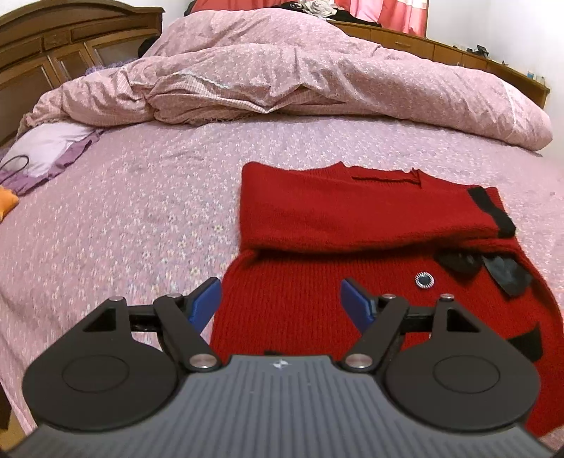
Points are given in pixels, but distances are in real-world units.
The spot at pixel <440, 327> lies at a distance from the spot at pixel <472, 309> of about 22.7 centimetres.
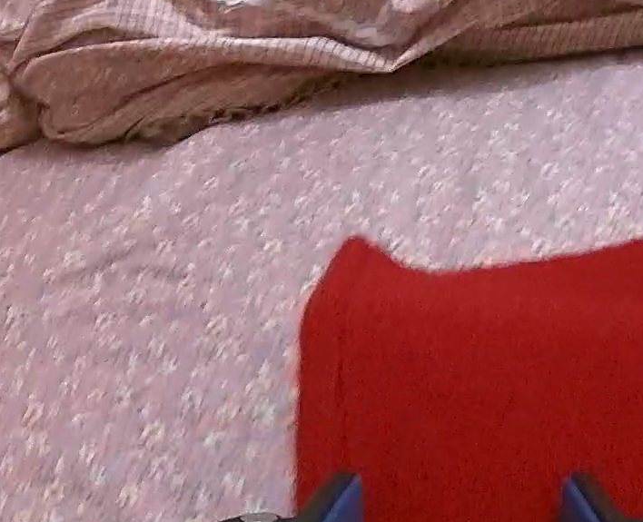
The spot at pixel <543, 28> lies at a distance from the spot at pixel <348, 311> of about 33.7 centimetres.
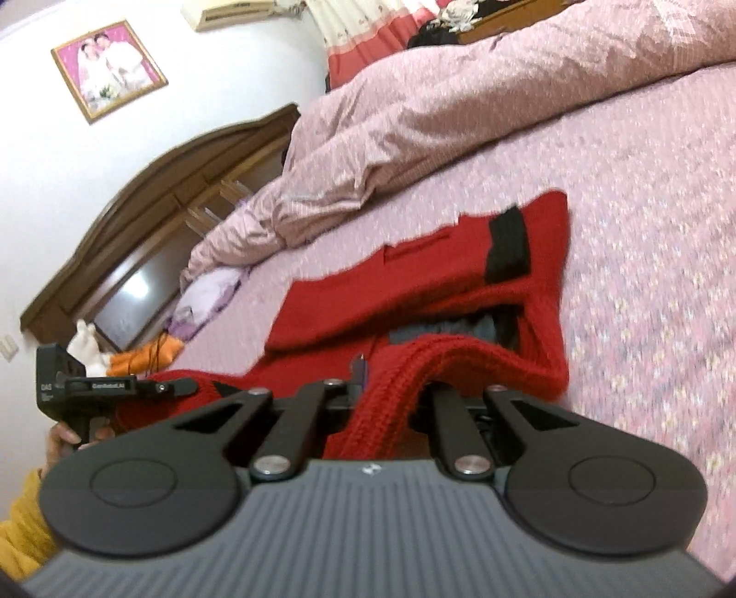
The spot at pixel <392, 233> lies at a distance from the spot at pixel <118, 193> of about 138.2 centimetres.
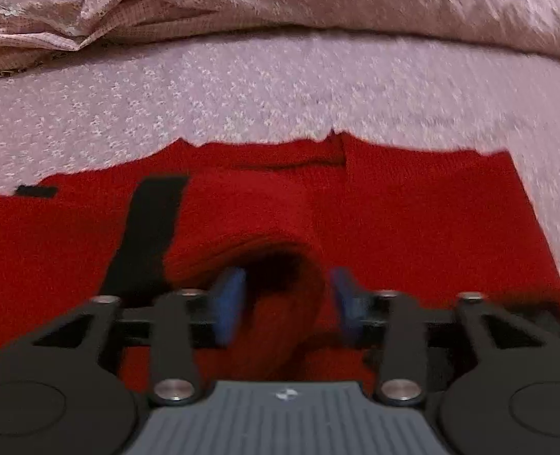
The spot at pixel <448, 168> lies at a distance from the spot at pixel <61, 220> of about 30.4 centimetres.
